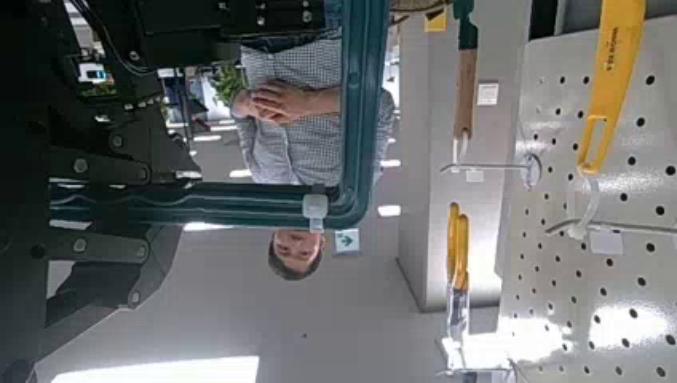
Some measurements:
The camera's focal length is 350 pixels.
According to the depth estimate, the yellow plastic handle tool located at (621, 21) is 17 centimeters from the camera.
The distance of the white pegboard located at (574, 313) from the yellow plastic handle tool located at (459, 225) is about 13 centimeters.
